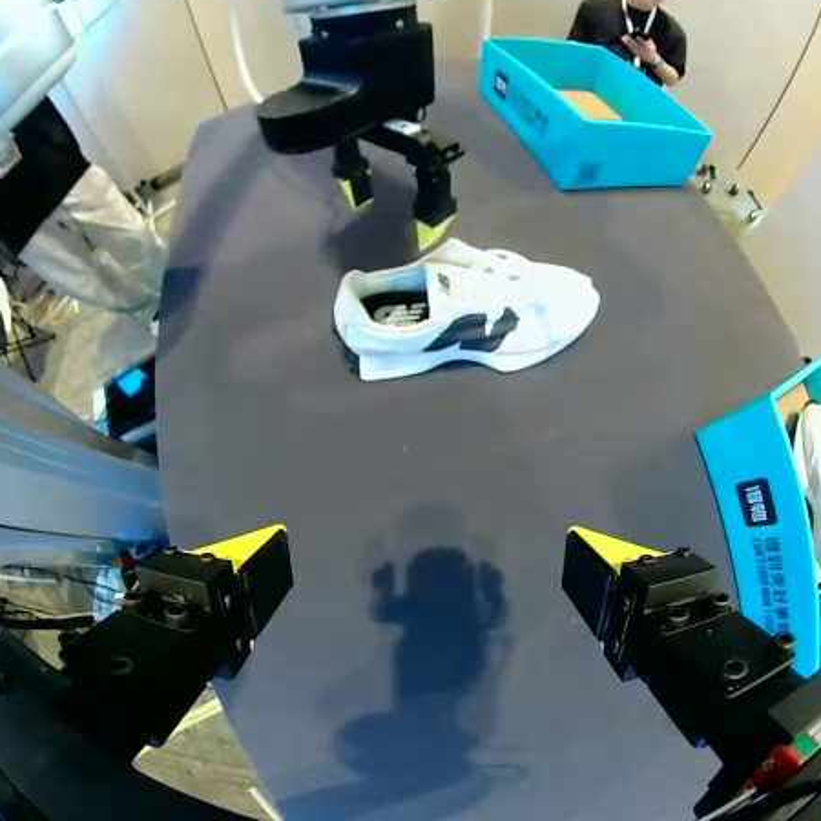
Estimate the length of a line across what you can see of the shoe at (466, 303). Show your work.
Physical size ≈ 12.6 cm
Endpoints: (462, 240), (470, 361)
Size in pixels = √((470 − 462)² + (361 − 240)²) = 121 px
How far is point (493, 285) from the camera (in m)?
0.343
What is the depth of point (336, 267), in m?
0.475
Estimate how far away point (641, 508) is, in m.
0.368
